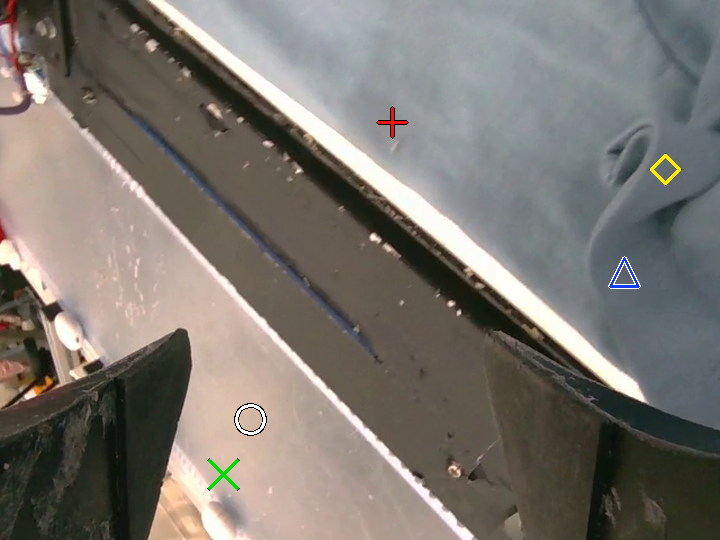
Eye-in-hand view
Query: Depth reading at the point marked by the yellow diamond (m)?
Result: 0.132
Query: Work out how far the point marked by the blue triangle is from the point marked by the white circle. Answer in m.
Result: 0.329
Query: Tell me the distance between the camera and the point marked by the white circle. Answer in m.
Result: 0.401
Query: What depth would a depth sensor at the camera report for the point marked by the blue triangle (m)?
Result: 0.150
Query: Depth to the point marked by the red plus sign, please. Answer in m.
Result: 0.187
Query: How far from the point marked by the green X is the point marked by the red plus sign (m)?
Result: 0.455
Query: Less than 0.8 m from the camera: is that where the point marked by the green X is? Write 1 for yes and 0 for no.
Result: 1
